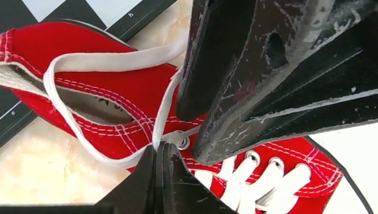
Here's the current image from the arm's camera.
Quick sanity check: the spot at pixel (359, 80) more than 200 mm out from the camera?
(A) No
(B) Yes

(A) No

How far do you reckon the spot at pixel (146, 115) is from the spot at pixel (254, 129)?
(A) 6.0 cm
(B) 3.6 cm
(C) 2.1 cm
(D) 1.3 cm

(A) 6.0 cm

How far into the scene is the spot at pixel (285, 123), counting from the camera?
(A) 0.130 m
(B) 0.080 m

(A) 0.130 m

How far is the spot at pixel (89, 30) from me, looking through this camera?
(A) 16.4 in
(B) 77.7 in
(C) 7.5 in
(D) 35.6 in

(C) 7.5 in

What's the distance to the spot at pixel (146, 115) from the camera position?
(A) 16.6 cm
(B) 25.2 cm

(A) 16.6 cm

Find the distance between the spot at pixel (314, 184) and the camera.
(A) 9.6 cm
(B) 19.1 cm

(B) 19.1 cm

